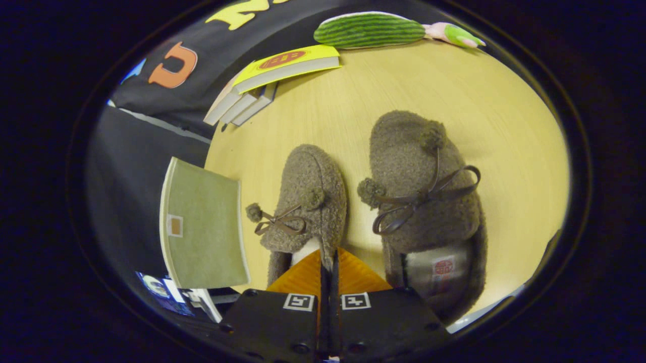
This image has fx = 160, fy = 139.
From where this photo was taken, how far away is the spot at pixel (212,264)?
Its depth is about 201 mm.

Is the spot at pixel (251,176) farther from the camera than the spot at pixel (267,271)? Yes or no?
Yes.

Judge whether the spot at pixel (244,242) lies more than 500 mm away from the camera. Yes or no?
No.

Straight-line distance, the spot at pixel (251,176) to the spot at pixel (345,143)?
217 mm or so.

